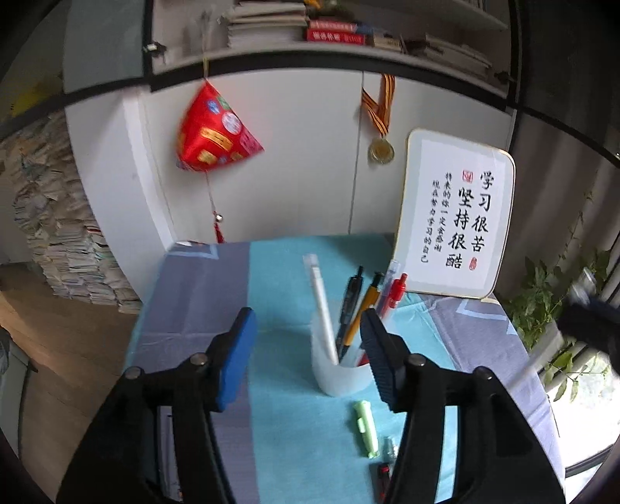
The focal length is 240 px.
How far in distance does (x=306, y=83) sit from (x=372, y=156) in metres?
0.24

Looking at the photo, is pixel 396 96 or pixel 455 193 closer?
pixel 455 193

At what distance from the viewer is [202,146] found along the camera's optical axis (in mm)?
354

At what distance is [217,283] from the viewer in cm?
34.5

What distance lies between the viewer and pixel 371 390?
0.23 metres

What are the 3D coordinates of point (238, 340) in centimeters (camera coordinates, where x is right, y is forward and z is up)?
(-3.1, 9.2, -3.7)

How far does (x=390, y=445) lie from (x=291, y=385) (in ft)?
0.42

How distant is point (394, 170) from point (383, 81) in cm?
23.8

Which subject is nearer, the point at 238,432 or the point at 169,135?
the point at 238,432

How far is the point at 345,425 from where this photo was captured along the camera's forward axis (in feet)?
0.65

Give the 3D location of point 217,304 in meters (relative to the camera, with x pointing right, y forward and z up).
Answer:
(-0.134, 0.317, -0.073)

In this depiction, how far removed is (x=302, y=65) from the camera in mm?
400

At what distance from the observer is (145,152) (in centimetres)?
45.5

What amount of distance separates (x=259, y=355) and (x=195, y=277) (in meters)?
0.18

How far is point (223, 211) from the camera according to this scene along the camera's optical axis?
0.60m

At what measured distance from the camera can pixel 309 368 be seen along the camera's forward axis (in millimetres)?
251

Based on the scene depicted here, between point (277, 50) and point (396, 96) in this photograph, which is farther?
point (396, 96)
